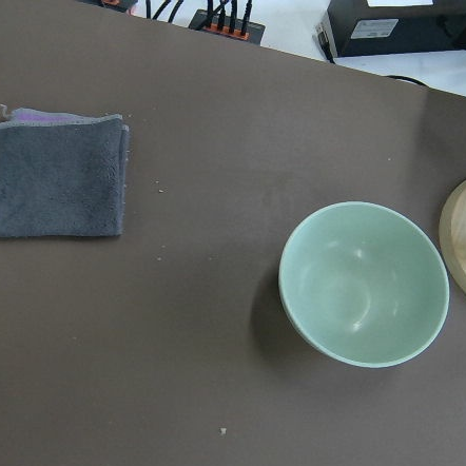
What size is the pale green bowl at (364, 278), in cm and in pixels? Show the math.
Real size ≈ 13.3 cm
Edges: (279, 284), (448, 284)
Apparent size = 448 − 279 = 169 px
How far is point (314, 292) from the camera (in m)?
0.426
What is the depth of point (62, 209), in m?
0.446
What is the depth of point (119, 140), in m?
0.469
